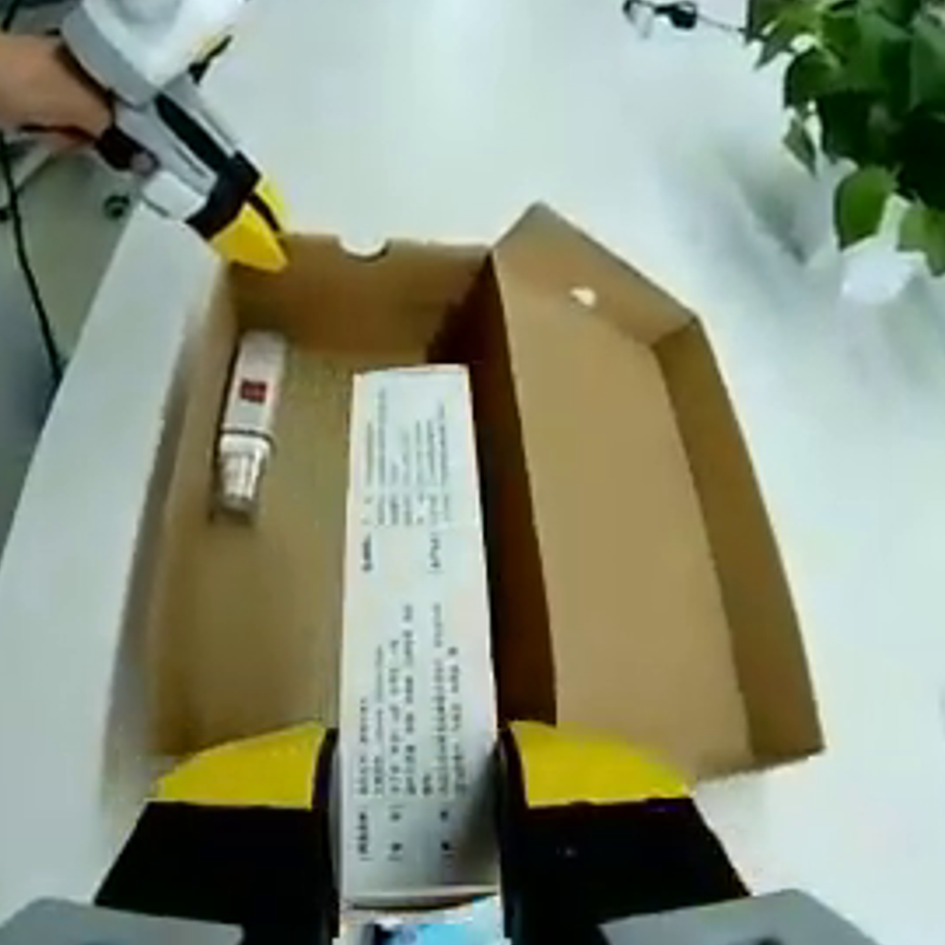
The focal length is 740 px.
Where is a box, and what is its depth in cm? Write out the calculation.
Position in the image: (453, 509)
Endpoints: (344, 640), (488, 640)
Apparent size = 488 - 344 = 144 px
Actual size: about 2.5 cm
Depth = focal length * actual size / apparent size = 740 * 2.5 / 144 = 12.8 cm
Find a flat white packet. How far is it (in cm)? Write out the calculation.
Position in the image: (418, 649)
Endpoints: (344, 640), (491, 640)
Apparent size = 491 - 344 = 147 px
Actual size: about 2.6 cm
Depth = focal length * actual size / apparent size = 740 * 2.6 / 147 = 13.1 cm
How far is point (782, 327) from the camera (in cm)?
56.6
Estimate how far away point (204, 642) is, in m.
0.338
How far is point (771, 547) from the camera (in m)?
0.364
